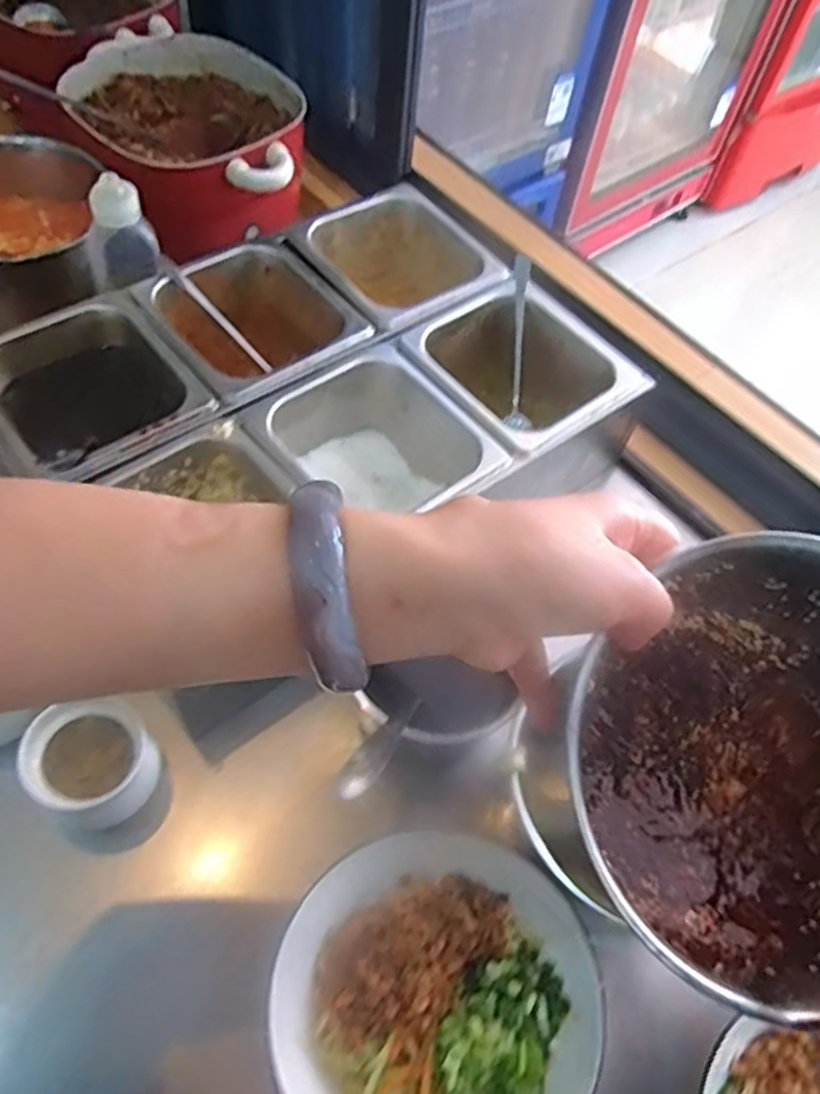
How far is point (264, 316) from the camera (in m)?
0.68
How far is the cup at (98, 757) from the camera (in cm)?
53.8
